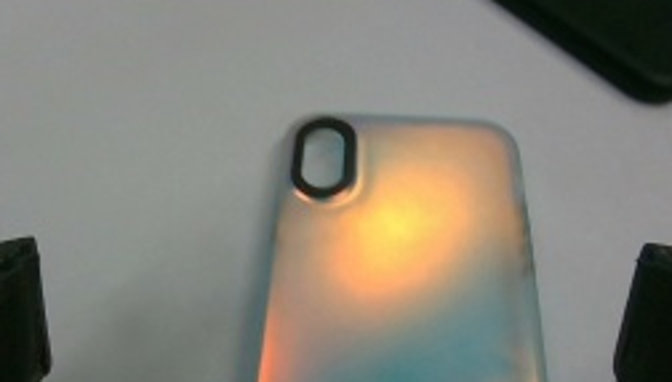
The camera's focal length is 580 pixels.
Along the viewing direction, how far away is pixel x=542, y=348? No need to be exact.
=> 16 cm.
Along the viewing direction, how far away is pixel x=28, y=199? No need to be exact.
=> 18 cm.
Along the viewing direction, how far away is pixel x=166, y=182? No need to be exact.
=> 19 cm.
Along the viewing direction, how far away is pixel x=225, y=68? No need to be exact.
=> 22 cm.
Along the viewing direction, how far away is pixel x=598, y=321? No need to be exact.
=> 17 cm.
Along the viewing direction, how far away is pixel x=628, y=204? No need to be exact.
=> 19 cm.
